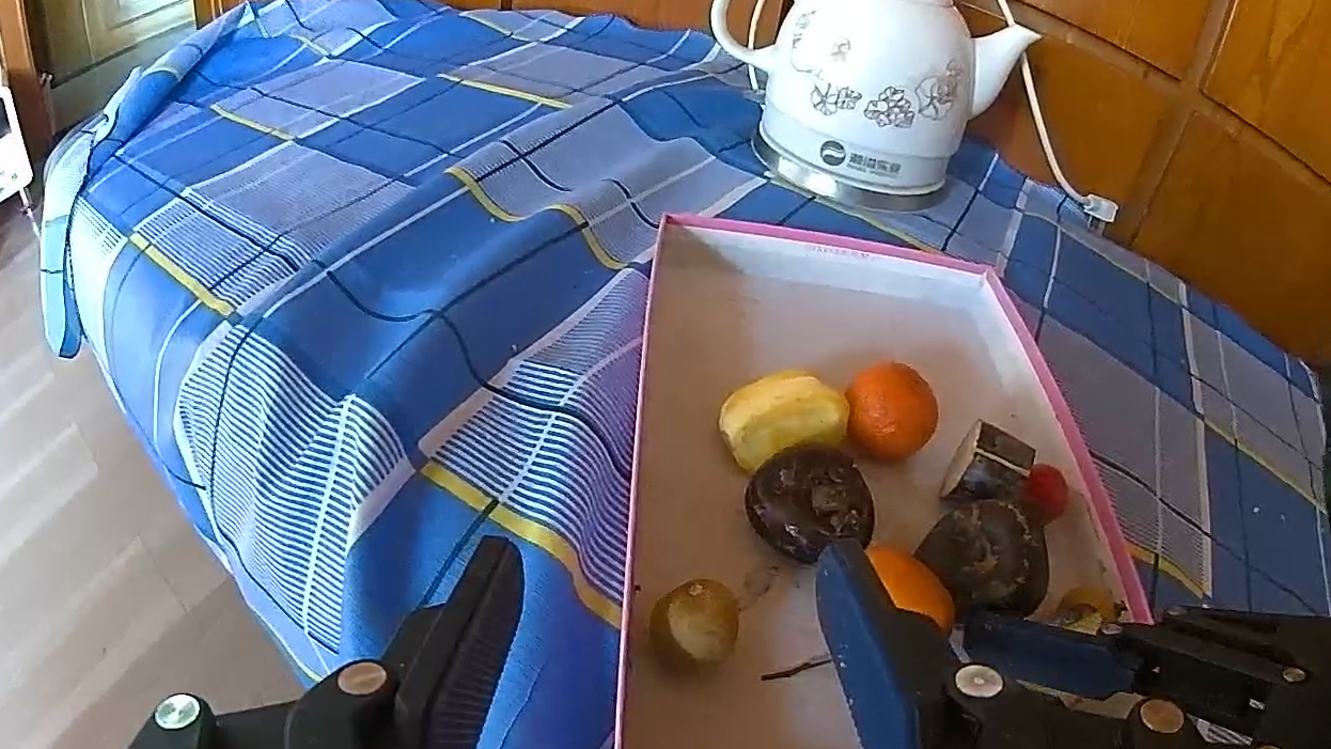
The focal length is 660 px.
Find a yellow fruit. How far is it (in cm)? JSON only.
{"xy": [781, 410], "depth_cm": 24.2}
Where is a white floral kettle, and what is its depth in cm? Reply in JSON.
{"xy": [876, 68], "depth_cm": 37.1}
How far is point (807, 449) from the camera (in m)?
0.227
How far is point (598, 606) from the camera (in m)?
0.198
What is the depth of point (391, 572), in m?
0.205
